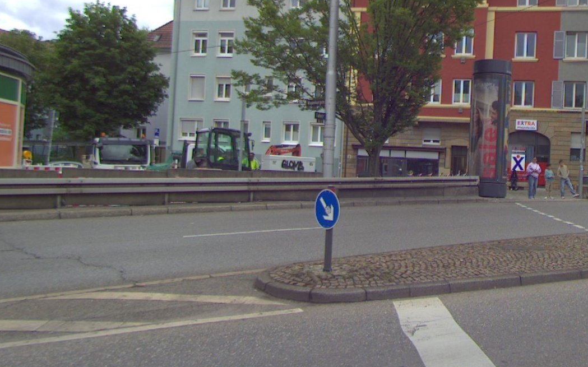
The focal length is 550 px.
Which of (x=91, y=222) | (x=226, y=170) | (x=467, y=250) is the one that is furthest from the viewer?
(x=226, y=170)

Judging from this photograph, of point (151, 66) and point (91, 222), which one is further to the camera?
point (151, 66)

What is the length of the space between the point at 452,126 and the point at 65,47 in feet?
97.2

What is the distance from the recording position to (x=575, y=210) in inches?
549

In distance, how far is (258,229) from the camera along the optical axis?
10015 millimetres

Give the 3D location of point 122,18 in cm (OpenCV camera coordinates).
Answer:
(-1345, -1273, 4656)

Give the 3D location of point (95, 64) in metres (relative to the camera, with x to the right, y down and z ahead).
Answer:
(-14.50, -8.59, 43.88)

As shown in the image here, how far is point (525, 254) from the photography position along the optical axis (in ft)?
22.3

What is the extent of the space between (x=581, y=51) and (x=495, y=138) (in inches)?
795

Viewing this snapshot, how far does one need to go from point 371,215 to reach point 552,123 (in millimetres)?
27354

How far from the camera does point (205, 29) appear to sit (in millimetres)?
42960

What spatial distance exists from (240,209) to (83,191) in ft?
10.6

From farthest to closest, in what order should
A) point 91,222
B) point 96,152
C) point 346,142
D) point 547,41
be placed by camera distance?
point 346,142 > point 547,41 > point 96,152 > point 91,222

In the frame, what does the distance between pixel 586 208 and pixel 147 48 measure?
1536 inches

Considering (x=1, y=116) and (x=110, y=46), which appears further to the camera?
(x=110, y=46)

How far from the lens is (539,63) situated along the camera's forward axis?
34604 millimetres

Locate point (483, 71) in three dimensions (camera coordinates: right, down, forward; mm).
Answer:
(6789, -3845, 18874)

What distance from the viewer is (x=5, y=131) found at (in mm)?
15016

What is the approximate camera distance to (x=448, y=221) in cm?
1158

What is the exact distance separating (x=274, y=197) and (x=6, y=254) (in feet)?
24.6

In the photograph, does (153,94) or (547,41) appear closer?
(547,41)

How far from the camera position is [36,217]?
36.8 feet

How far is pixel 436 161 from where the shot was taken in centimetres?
3727
